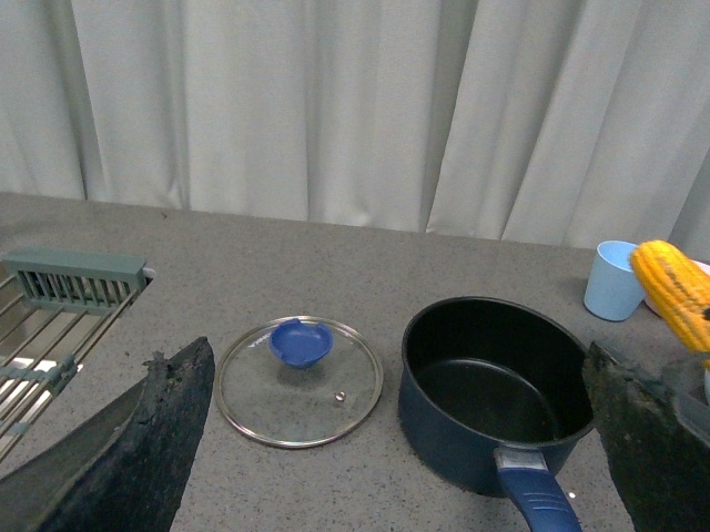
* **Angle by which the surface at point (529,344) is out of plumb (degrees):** 2 degrees
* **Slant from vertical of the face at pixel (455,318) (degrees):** 2 degrees
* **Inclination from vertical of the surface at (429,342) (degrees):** 5 degrees
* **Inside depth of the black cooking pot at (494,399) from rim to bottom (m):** 0.08m
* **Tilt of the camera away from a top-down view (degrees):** 57 degrees
